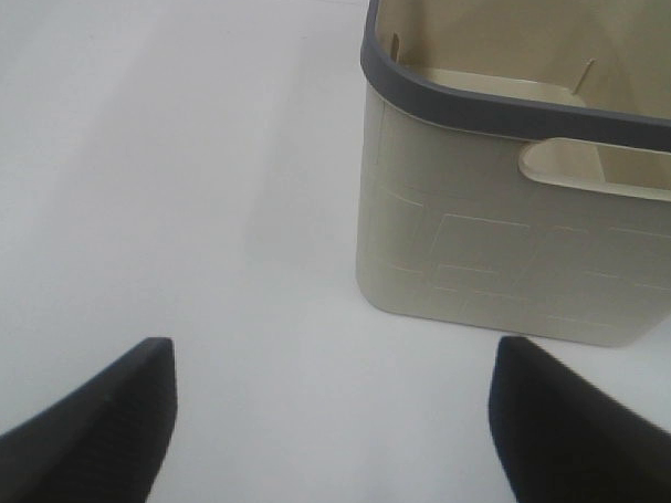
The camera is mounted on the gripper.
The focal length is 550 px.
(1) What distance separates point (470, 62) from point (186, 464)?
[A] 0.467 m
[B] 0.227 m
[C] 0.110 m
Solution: [A]
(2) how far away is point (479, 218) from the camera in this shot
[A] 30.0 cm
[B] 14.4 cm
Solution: [A]
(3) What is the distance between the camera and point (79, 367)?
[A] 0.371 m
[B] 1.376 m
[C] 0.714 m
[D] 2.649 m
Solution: [A]
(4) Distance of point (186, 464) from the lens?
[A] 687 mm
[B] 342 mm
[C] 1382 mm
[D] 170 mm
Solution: [B]
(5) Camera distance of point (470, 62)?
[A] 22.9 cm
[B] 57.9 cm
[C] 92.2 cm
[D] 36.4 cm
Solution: [B]
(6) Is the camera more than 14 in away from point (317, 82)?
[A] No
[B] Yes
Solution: [B]
